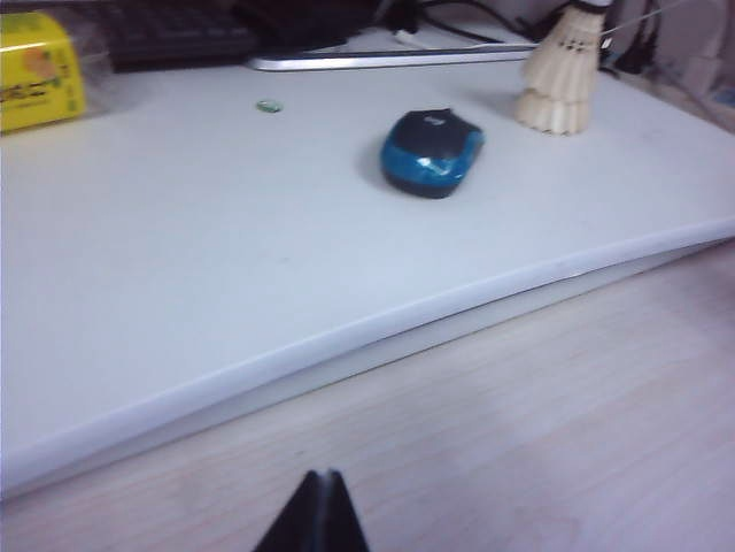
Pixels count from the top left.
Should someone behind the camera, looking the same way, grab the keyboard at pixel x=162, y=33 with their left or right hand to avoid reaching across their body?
Left.

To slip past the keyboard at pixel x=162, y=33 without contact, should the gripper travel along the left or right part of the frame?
Right.

